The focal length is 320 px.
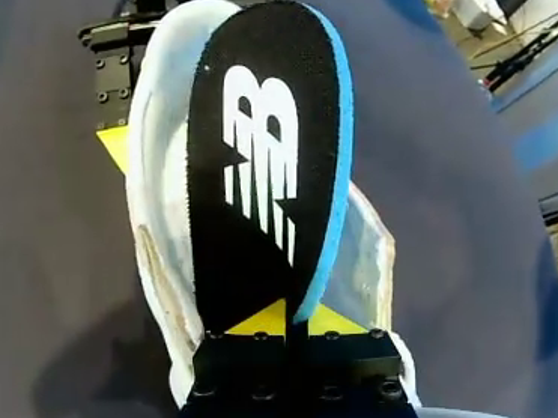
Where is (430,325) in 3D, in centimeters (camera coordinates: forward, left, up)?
(21.3, -11.4, -9.2)

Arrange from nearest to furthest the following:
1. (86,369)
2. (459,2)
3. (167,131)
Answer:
(167,131) < (86,369) < (459,2)

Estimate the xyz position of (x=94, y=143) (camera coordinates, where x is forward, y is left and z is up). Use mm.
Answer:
(192, 130, 42)

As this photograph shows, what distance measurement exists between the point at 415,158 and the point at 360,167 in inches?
2.25

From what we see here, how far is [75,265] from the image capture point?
0.561 ft

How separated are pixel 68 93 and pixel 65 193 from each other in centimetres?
8.1

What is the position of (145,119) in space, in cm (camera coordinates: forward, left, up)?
(11.5, 5.4, 3.4)

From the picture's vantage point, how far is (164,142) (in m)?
0.124

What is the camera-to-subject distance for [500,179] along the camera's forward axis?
0.271 meters

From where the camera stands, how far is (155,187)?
0.120 meters

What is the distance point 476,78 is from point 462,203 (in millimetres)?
179

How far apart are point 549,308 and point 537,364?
0.065 meters

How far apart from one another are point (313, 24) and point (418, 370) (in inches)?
9.27

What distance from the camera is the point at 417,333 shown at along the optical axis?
209mm

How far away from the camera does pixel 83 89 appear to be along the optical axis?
199mm

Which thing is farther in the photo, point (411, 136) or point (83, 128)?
point (411, 136)

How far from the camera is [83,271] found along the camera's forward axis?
0.563 ft

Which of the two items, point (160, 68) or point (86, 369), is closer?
point (160, 68)

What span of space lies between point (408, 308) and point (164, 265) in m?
0.176

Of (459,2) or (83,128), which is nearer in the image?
(83,128)

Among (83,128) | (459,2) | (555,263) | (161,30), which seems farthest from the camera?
(459,2)

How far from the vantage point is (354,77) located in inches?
10.12

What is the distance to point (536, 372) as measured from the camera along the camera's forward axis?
223 millimetres
